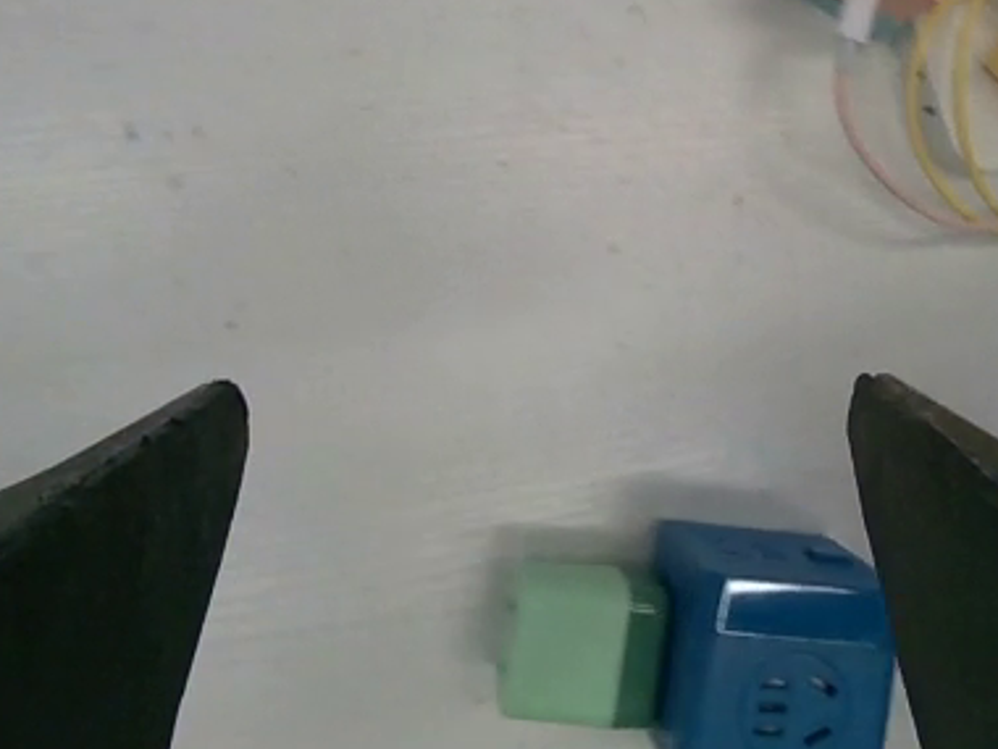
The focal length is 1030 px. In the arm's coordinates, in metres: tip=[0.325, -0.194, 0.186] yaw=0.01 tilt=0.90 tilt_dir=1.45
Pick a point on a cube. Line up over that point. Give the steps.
Cube: at (776, 658)
Where the gripper would land: (482, 329)
Error right in the image ≈ 0.075 m
Error up in the image ≈ -0.085 m
Image right, in the arm's axes = (cos(yaw), sin(yaw)) = (cos(0.01), sin(0.01)) = (1.000, 0.010)
Image up, in the arm's axes = (-sin(yaw), cos(yaw)) = (-0.010, 1.000)
Move = error right × image right + error up × image up = 0.075 × (1.000, 0.010) + (-0.085) × (-0.010, 1.000) = (0.076, -0.084) m
New position = tip + move = (0.325, -0.194) + (0.076, -0.084) = (0.401, -0.278) m
Length of the move = √(0.076² + (-0.084)²) = 0.113 m
Already lined up (within 0.02 m)? 0.113 ≥ 0.02, so no
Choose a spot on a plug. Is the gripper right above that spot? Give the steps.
Plug: at (581, 642)
Where the gripper would land: (482, 329)
Error right in the image ≈ 0.026 m
Error up in the image ≈ -0.086 m
Image right, in the arm's axes = (cos(yaw), sin(yaw)) = (cos(0.01), sin(0.01)) = (1.000, 0.010)
Image up, in the arm's axes = (-sin(yaw), cos(yaw)) = (-0.010, 1.000)
Move = error right × image right + error up × image up = 0.026 × (1.000, 0.010) + (-0.086) × (-0.010, 1.000) = (0.027, -0.086) m
New position = tip + move = (0.325, -0.194) + (0.027, -0.086) = (0.352, -0.280) m
Length of the move = √(0.027² + (-0.086)²) = 0.090 m
Lined up (within 0.02 m)? 0.090 ≥ 0.02, so no
